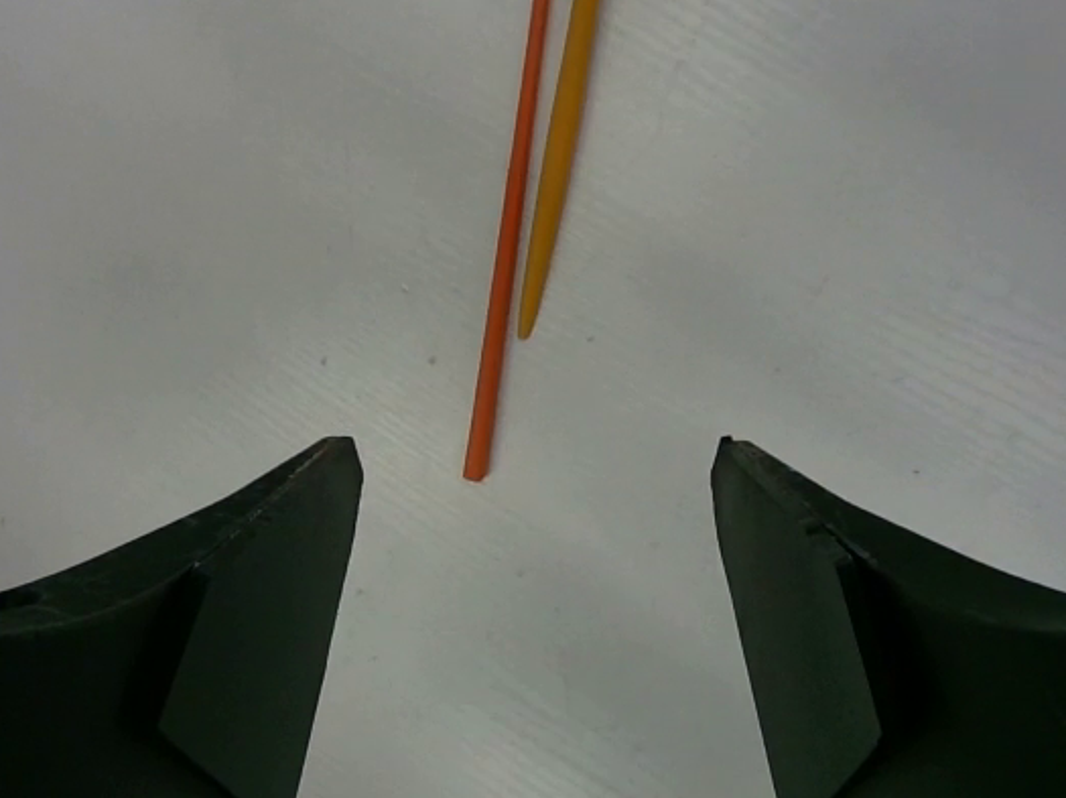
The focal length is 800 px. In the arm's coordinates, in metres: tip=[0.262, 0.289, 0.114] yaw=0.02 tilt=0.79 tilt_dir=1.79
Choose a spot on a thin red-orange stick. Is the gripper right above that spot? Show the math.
Thin red-orange stick: pixel (518, 173)
Going straight down, the gripper lands at: (604, 379)
Offset right in the picture ≈ -0.026 m
Offset up in the picture ≈ 0.065 m
Picture right, in the arm's axes = (cos(yaw), sin(yaw)) = (cos(0.02), sin(0.02)) = (1.000, 0.020)
Picture up, in the arm's axes = (-sin(yaw), cos(yaw)) = (-0.020, 1.000)
Move = offset right × picture right + offset up × picture up = -0.026 × (1.000, 0.020) + 0.065 × (-0.020, 1.000) = (-0.027, 0.064) m
Target = tip + move = (0.262, 0.289) + (-0.027, 0.064) = (0.235, 0.353) m
Length of the move = √((-0.027)² + 0.064²) = 0.069 m
Lined up (within 0.02 m)? 0.069 ≥ 0.02, so no
